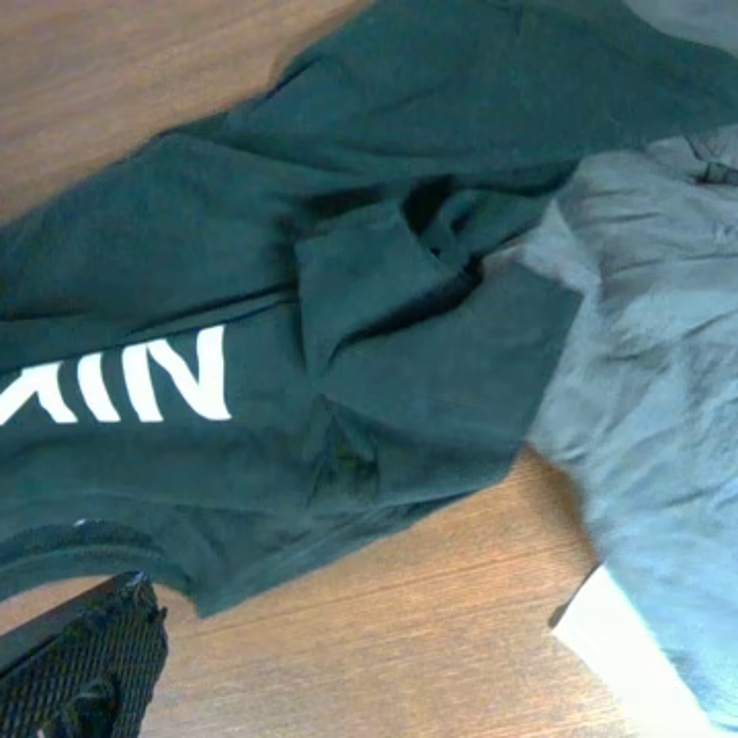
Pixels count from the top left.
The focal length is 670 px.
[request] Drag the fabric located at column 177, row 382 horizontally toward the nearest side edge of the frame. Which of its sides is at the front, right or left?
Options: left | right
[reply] left
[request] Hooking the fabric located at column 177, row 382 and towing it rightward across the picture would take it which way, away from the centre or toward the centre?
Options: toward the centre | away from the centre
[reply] toward the centre
